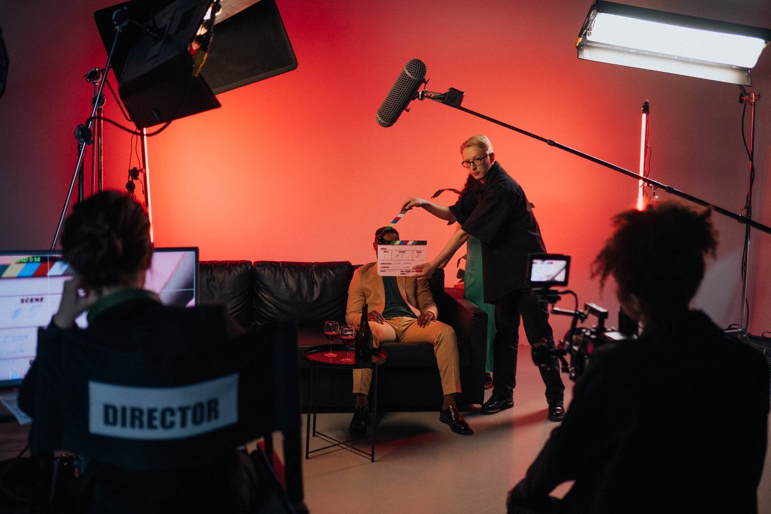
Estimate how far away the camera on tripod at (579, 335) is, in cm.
140.8
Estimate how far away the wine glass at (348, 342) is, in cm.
286.3
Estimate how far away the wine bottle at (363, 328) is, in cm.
295.1
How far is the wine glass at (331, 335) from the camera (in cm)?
285.7
